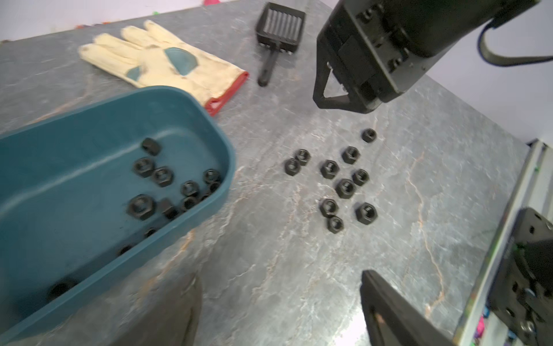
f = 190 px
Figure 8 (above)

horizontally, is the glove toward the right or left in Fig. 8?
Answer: left
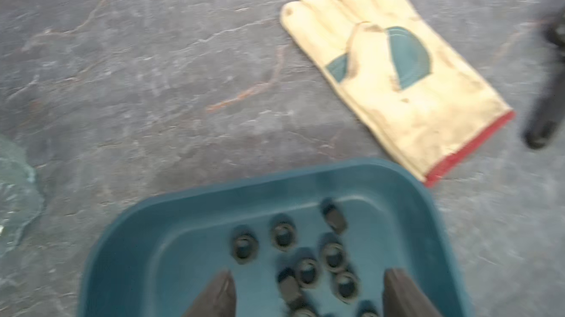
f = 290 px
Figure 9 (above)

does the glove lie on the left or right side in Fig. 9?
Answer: right
